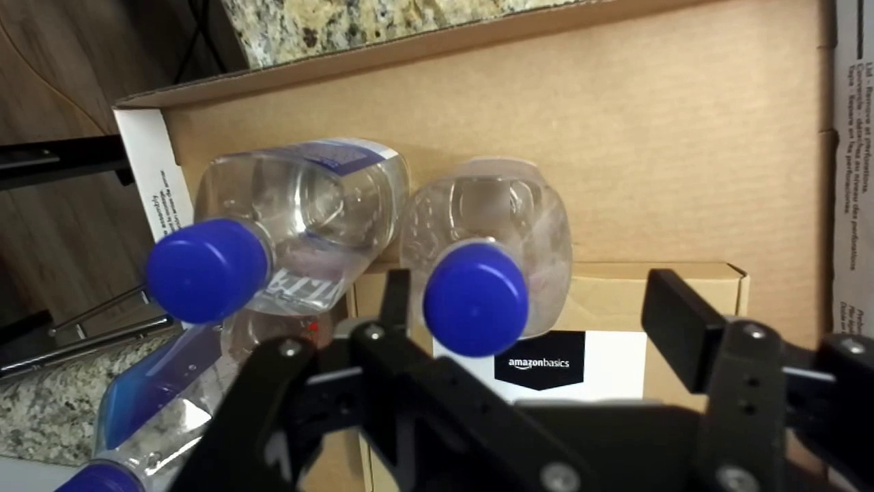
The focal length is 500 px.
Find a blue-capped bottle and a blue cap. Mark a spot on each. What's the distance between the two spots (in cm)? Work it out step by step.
Blue-capped bottle: at (298, 203), depth ≈ 18.4 cm
Blue cap: at (207, 260), depth ≈ 14.6 cm
Gap in the image plane ≈ 2.5 cm
Depth gap = 18.4 − 14.6 = 3.8 cm
Straight-line distance = √(gap in the image plane² + depth gap²) = √(2.5² + 3.8²) = 4.5 cm
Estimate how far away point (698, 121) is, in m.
0.286
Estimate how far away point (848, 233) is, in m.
0.277
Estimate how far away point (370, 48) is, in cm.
26.3
